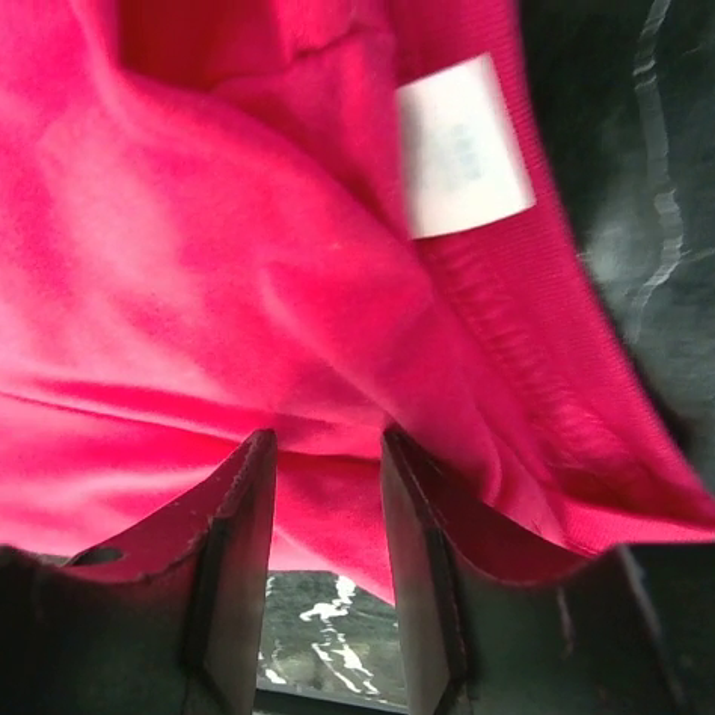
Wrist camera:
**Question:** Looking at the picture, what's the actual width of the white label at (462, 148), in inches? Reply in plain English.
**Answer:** The breadth of the white label at (462, 148) is about 0.8in.

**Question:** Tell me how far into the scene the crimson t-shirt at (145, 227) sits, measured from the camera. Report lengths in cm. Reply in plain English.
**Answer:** In camera coordinates, the crimson t-shirt at (145, 227) has a depth of 11.8cm.

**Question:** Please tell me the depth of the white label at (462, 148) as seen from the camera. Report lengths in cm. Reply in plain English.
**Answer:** In camera coordinates, the white label at (462, 148) has a depth of 10.2cm.

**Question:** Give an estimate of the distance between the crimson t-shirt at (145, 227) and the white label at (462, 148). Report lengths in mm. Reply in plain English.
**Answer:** The crimson t-shirt at (145, 227) and the white label at (462, 148) are 63mm apart.

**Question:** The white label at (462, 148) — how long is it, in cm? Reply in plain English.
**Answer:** The estimated length of the white label at (462, 148) is 2.8cm.

